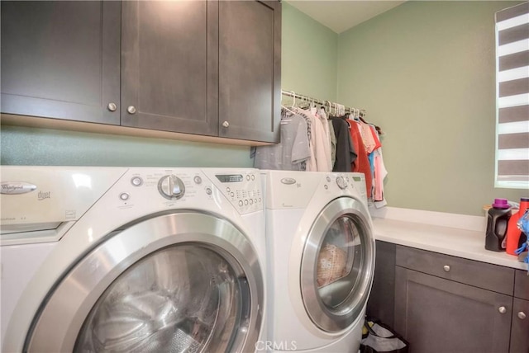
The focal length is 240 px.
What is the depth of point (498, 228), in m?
1.181
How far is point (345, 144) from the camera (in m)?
1.695
